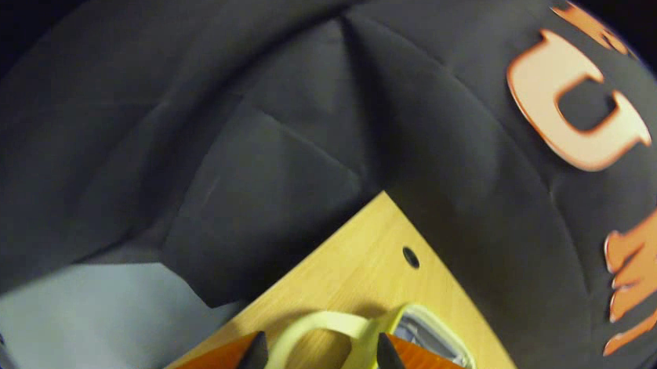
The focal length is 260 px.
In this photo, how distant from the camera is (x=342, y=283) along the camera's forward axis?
1.001 feet

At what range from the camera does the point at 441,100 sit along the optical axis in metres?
0.469

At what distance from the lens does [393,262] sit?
1.425 feet

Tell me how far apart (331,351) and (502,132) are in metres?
0.528

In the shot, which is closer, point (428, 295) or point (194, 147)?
point (428, 295)

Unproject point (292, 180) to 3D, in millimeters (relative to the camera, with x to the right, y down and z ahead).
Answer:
(-96, -14, 677)

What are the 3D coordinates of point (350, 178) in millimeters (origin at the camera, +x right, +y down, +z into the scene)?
(58, -19, 653)

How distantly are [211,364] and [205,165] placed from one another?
70.2 centimetres

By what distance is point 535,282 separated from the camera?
438 millimetres

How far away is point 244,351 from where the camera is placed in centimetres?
9.6

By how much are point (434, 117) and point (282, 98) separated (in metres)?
0.370

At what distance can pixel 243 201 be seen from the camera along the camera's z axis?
27.74 inches

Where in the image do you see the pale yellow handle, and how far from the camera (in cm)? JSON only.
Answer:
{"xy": [295, 364], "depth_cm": 16.6}

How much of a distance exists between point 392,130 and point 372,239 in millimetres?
294

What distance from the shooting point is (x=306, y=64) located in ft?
1.849

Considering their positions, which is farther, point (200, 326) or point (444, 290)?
point (200, 326)

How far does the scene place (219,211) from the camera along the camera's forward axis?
0.721 meters

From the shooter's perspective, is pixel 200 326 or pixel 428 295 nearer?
pixel 428 295
